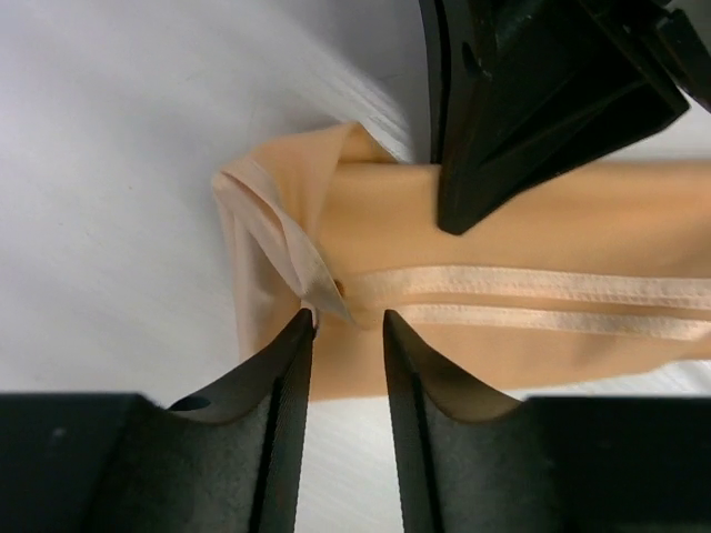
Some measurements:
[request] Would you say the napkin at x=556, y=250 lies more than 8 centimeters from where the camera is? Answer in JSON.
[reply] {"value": true}
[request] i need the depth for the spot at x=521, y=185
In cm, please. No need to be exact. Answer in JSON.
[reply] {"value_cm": 15}
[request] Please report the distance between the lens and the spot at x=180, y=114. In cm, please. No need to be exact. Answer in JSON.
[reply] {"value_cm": 16}
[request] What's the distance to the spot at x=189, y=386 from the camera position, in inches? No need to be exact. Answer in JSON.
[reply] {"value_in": 8}
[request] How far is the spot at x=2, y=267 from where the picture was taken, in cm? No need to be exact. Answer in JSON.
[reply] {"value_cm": 17}
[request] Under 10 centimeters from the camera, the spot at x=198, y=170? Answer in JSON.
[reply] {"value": false}
